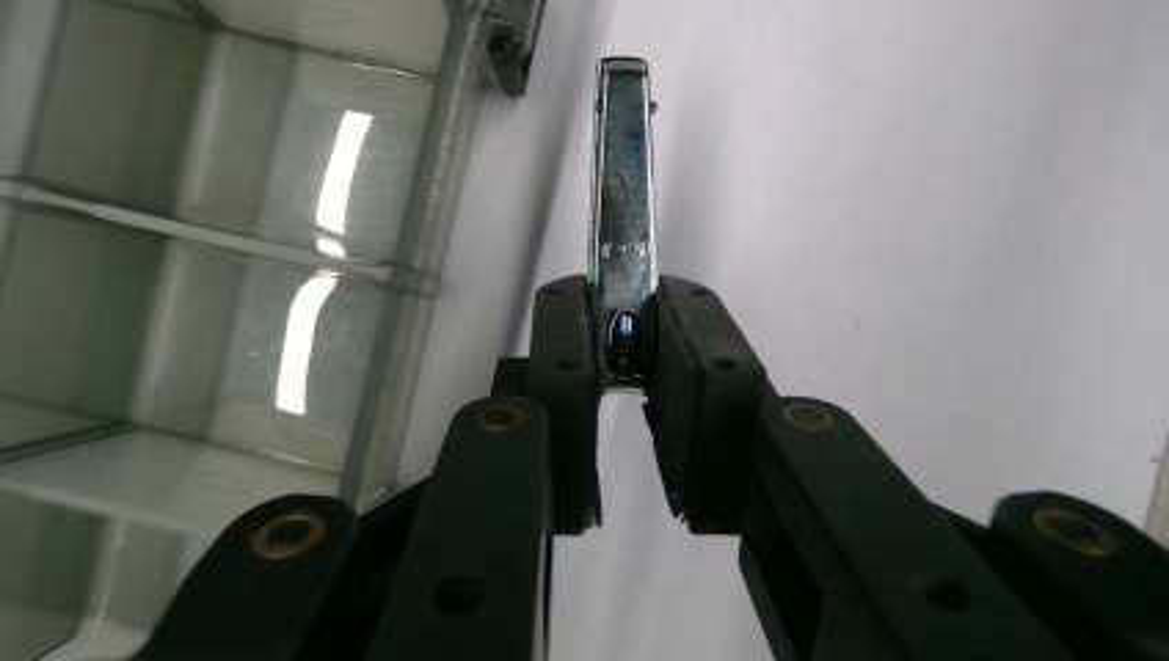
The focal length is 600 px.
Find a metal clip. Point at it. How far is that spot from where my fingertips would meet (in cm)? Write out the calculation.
Where the fingertips would meet: at (638, 341), depth ≈ 11.2 cm
Metal clip: at (621, 240), depth ≈ 8.9 cm
Ahead = object depth - fingertip depth = 8.9 - 11.2 = -2.3 cm
Right of the fingertips ≈ -0.4 cm
Down from the fingertips ≈ -1.5 cm
Straight-line distance = sqrt(ahead^2 + right^2 + down^2) = sqrt((-2.3)^2 + (-0.4)^2 + (-1.5)^2) = 2.8 cm
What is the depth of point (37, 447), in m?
0.108
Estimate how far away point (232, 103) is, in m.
0.137
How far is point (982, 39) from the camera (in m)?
0.141
